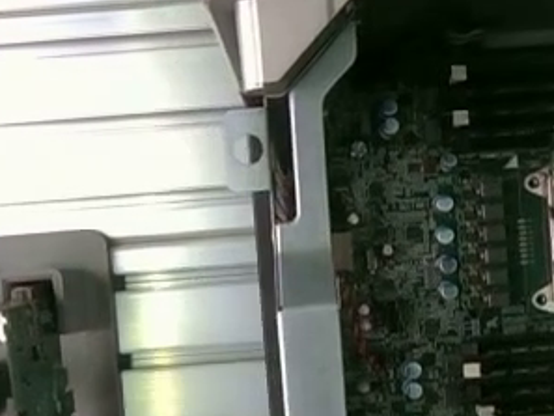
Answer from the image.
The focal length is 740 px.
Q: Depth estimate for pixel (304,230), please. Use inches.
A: I'd say 8.6 inches.
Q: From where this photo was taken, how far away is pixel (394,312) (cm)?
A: Estimated at 33.6 centimetres.
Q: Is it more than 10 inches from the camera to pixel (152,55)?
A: Yes
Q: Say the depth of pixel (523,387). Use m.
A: Approximately 0.335 metres.
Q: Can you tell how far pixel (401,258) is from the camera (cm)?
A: It's about 34.8 centimetres away.
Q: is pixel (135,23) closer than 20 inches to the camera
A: Yes
